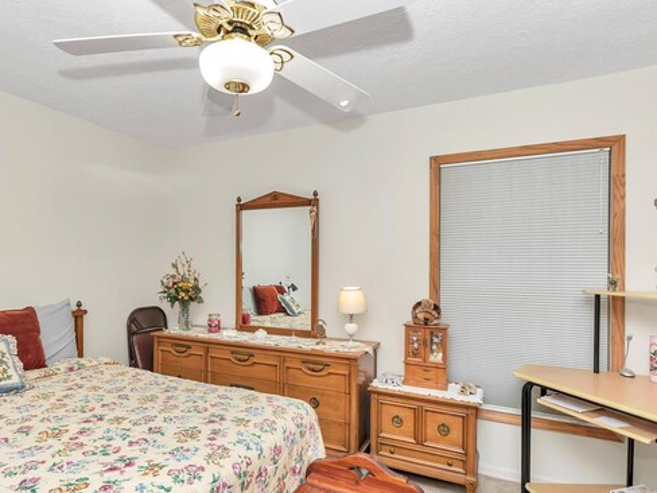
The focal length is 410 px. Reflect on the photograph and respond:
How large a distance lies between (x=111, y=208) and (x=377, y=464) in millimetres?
2998

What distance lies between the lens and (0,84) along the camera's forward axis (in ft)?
8.15

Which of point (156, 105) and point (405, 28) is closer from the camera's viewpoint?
point (405, 28)

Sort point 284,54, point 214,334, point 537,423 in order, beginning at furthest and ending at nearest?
point 214,334
point 537,423
point 284,54

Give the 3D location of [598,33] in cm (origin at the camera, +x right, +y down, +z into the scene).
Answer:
(133, -106, 219)

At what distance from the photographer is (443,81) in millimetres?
2689

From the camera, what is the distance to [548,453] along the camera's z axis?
106 inches

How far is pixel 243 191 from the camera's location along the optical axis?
369 cm

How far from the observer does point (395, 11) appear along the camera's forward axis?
1.93 m

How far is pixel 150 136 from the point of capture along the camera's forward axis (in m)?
3.62

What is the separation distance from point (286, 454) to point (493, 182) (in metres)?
2.24

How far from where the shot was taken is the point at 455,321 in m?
2.99

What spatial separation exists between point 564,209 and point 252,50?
2.32 metres

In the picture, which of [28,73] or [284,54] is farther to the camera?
[28,73]

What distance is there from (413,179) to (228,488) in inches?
95.5

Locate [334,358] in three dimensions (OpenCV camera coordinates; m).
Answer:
(0.03, 0.77, 2.77)

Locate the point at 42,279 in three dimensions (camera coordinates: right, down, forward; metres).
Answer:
(-2.12, 0.24, 2.81)

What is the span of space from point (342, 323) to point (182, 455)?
1993mm

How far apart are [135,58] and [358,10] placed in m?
1.54

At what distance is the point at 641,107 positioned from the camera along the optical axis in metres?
2.63

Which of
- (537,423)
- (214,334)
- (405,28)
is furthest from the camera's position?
(214,334)

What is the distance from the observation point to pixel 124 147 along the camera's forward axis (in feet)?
11.7

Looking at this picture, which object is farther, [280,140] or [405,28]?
[280,140]
